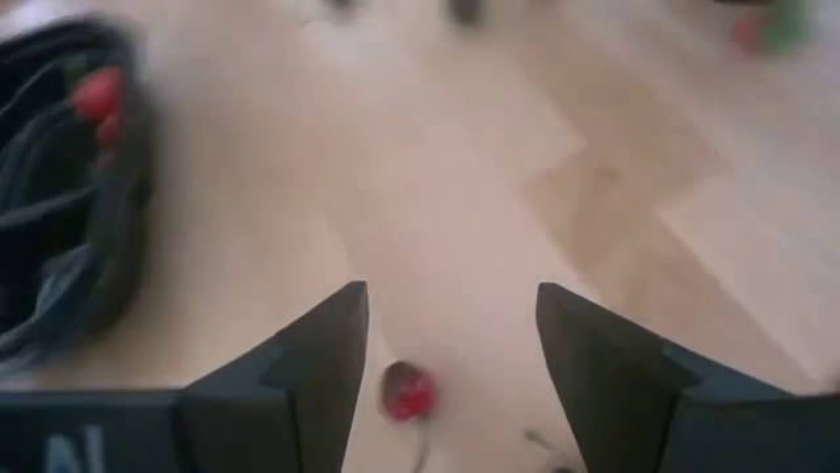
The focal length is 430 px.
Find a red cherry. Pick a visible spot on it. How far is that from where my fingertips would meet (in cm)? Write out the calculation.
Where the fingertips would meet: at (462, 310), depth ≈ 10.9 cm
Red cherry: at (95, 99), depth ≈ 28.9 cm
Forward = object depth - fingertip depth = 28.9 - 10.9 = 18.0 cm
Right of the fingertips ≈ -23.4 cm
Down from the fingertips ≈ -11.4 cm
Total distance = √(forward² + right² + down²) = √(18.0² + (-23.4)² + (-11.4)²) = 31.6 cm
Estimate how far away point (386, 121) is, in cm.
26.3
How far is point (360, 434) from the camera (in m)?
0.191
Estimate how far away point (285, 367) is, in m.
0.064
